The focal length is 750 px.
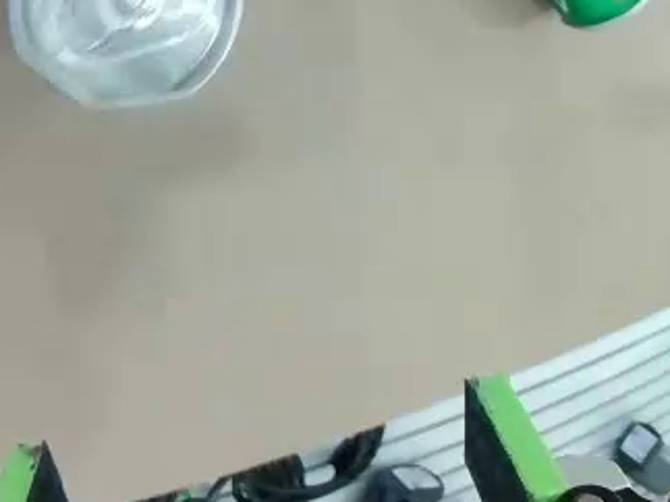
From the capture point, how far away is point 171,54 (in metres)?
0.178

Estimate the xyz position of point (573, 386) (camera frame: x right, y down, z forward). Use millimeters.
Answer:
(236, 134, 709)

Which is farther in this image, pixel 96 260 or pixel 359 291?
pixel 359 291

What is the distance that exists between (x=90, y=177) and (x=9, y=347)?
91 mm

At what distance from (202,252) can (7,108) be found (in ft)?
0.365

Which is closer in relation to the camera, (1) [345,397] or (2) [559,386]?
(1) [345,397]

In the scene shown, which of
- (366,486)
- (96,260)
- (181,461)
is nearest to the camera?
(96,260)

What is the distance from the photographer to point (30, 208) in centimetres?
30.2

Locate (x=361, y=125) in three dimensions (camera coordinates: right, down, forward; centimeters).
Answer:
(1.3, -5.9, 35.2)

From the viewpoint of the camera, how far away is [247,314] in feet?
1.201

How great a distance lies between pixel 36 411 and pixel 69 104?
15.2cm

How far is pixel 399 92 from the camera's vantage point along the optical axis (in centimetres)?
35.3

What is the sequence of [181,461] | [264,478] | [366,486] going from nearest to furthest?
[181,461] < [264,478] < [366,486]

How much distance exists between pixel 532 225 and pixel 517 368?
9.7 centimetres

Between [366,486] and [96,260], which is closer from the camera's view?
[96,260]

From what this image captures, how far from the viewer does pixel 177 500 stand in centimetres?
53.3

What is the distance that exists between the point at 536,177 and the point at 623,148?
69mm

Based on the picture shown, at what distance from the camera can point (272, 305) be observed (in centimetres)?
37.0

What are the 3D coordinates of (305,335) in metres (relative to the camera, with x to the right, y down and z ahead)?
(-0.015, 0.043, 0.385)

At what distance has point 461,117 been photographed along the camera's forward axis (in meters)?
0.374

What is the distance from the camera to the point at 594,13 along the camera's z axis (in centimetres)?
33.8

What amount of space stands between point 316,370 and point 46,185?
0.173 meters

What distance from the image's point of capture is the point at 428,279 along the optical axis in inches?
15.87
